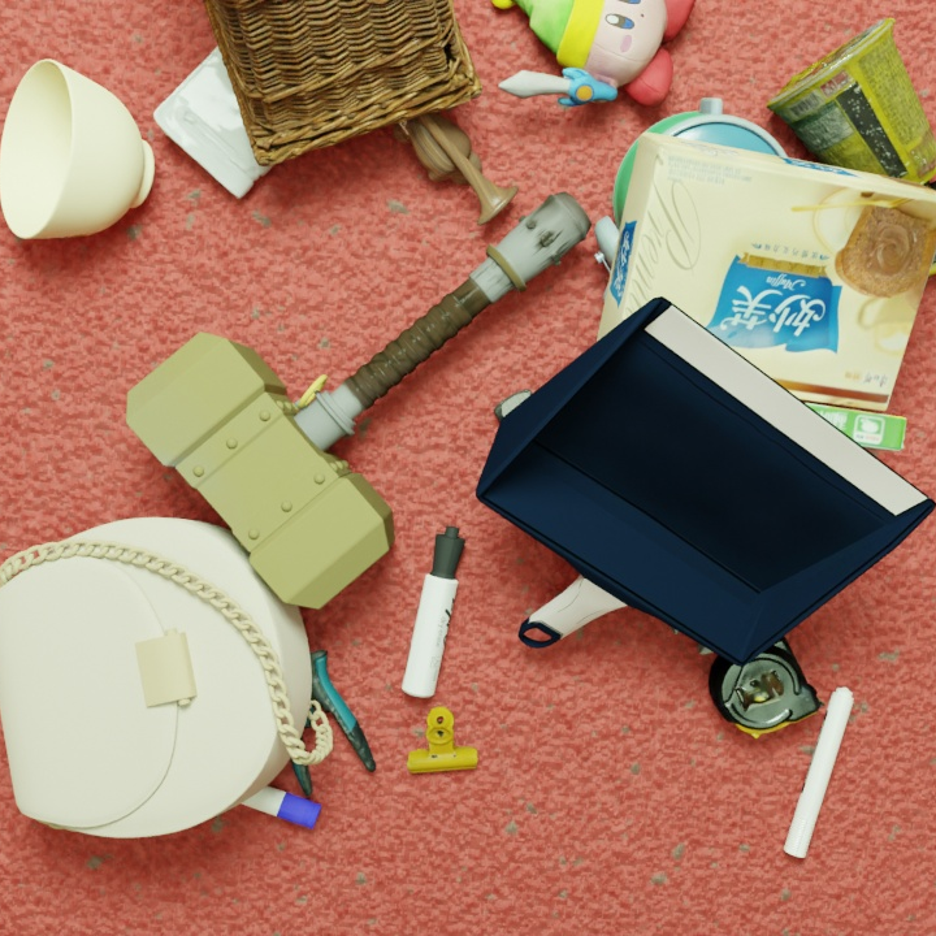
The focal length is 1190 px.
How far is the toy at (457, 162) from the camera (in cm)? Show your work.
Edge pixels: (405, 119), (495, 216)
Actual size ≈ 9.4 cm
Size in pixels = √((495 − 405)² + (216 − 119)²) = 132 px
Distance = focal length × actual size / size in pixels = 1190 × 9.4 / 132 = 84.7 cm
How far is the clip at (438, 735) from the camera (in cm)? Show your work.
Edge pixels: (407, 758), (478, 758)
Actual size ≈ 5.3 cm
Size in pixels = 478 − 407 = 71 px
Distance = focal length × actual size / size in pixels = 1190 × 5.3 / 71 = 88.8 cm
